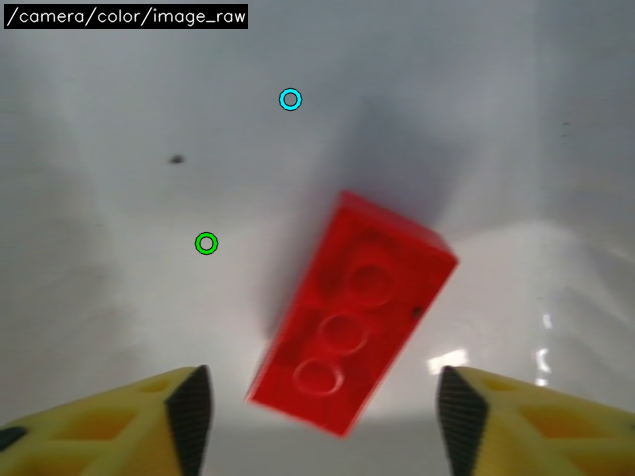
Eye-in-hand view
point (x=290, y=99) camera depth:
11 centimetres
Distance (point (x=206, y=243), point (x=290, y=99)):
5 centimetres
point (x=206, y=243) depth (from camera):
12 centimetres
